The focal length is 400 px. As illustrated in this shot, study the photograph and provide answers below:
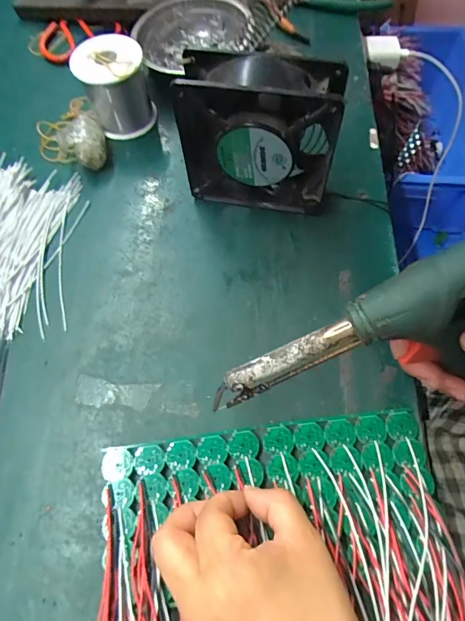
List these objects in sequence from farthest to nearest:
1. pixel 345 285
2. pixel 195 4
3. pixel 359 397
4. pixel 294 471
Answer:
1. pixel 195 4
2. pixel 345 285
3. pixel 359 397
4. pixel 294 471

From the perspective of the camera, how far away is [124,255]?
353mm

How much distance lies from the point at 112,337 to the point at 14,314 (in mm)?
86

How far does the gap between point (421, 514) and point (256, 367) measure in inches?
5.64

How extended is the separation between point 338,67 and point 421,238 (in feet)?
2.465

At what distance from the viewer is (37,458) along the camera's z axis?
283mm

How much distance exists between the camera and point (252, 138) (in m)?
0.297

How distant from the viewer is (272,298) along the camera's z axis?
0.330 metres

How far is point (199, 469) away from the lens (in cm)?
27.2

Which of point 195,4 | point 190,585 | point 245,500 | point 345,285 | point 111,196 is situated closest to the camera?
point 190,585

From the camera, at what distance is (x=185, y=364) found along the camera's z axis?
1.019ft

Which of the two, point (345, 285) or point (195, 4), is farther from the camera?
point (195, 4)

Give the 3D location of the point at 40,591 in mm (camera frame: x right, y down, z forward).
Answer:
(-120, 177, 251)

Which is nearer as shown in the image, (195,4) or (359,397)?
(359,397)

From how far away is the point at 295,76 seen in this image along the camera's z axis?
27.5 cm

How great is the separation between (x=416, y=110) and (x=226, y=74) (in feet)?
2.823

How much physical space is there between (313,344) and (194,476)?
123 mm

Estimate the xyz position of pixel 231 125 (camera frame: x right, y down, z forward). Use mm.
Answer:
(-1, -136, 294)

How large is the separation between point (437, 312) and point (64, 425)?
258 millimetres

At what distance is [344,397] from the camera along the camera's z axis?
29.5cm

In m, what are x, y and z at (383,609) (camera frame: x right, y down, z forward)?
(0.087, 0.173, 0.231)

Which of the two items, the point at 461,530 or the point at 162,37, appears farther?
the point at 162,37

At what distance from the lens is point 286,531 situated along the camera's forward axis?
0.215m
